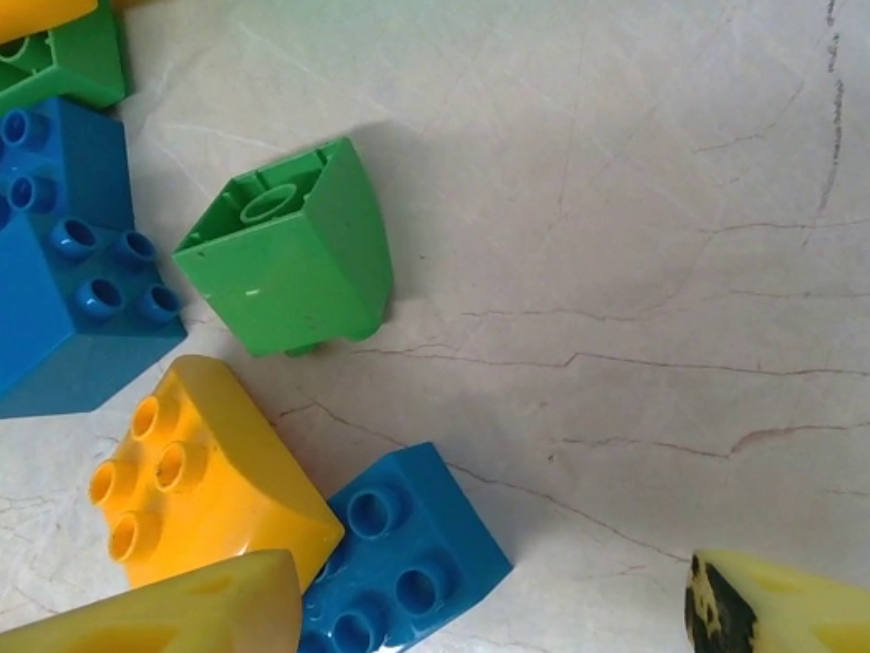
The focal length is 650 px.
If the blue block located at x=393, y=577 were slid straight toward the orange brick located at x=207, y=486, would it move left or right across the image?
left

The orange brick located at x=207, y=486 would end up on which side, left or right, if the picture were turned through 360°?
left

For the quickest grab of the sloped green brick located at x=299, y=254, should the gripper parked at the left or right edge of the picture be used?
left

